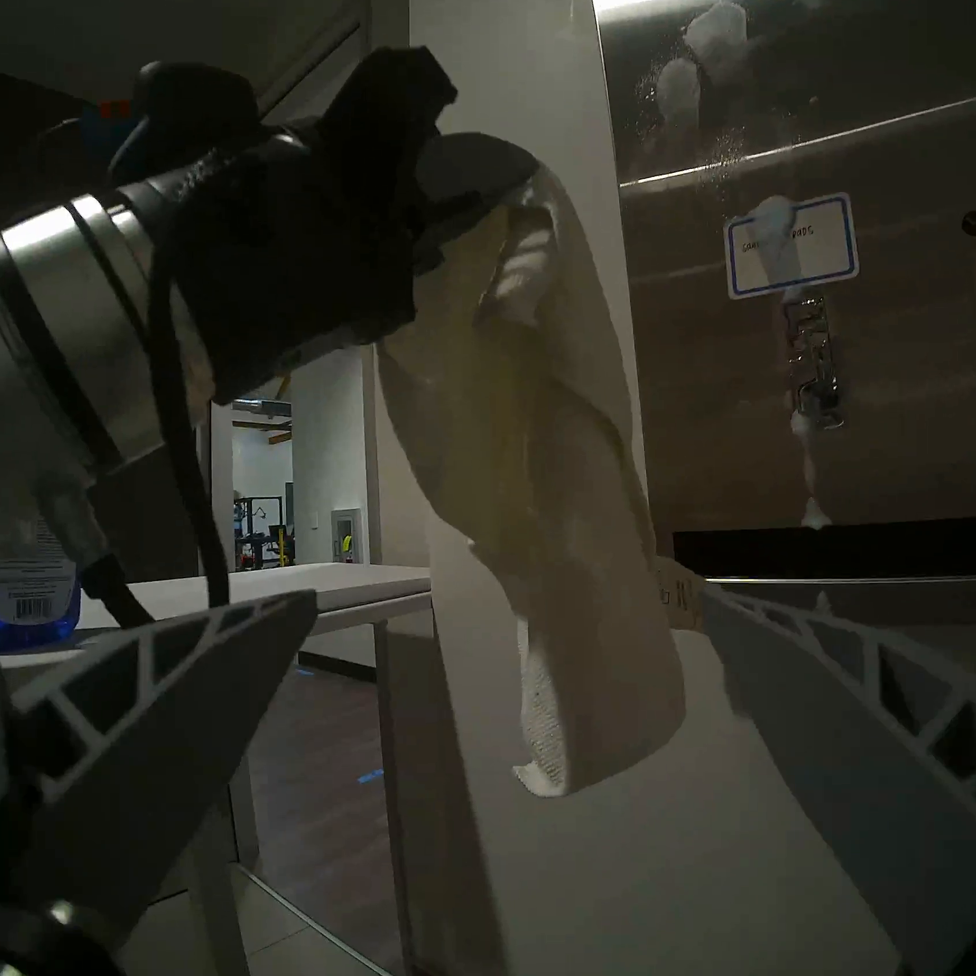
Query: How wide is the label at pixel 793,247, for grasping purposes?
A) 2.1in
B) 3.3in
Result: B
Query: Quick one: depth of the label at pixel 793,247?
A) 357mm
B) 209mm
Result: A
